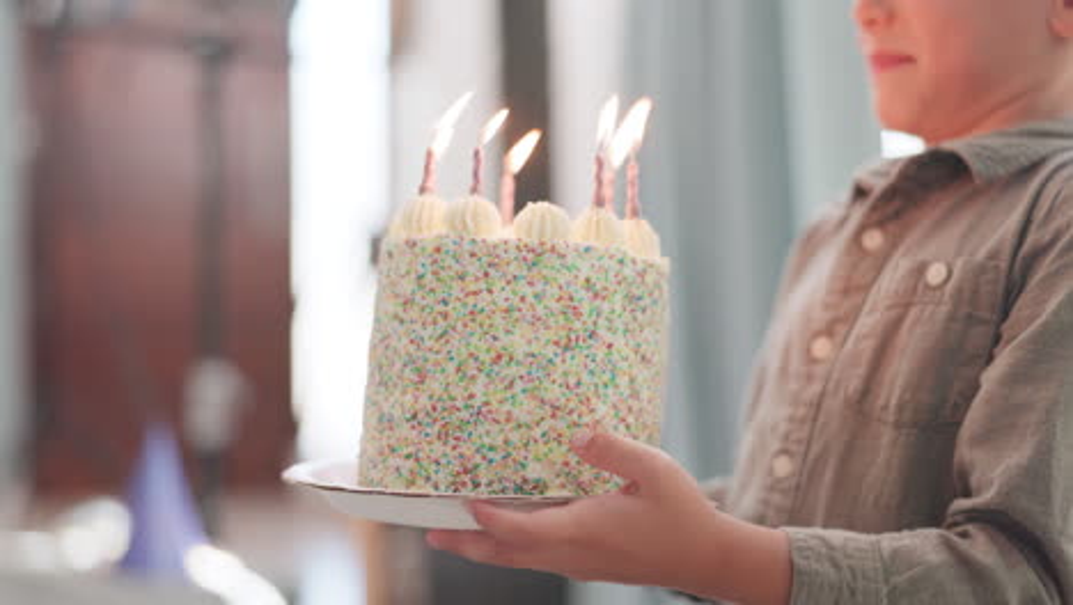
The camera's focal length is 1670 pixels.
Query: Planning a pinch grasp: is the shirt pocket narrower than the 9 inches finger gap? Answer yes or no.
Result: Yes
Query: Exceeds 10 inches in width: the birthday cake? Answer yes or no.
Result: No
Query: Can u tell how long the lit candle at column 620, row 152 is
Use inches. Just the number.
Result: 3.0
